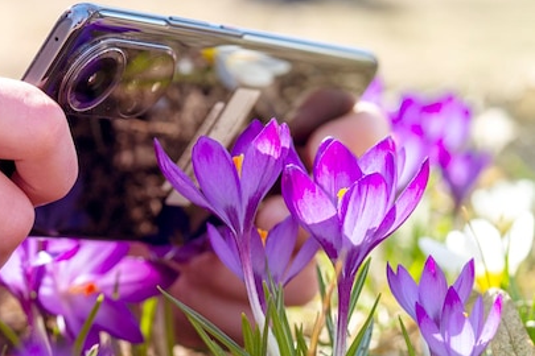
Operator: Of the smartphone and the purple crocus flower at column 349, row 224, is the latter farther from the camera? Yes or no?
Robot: no
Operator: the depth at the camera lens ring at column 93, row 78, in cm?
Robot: 53.3cm
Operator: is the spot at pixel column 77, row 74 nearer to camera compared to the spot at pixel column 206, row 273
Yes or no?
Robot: yes
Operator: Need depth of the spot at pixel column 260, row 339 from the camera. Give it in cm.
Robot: 48.5cm
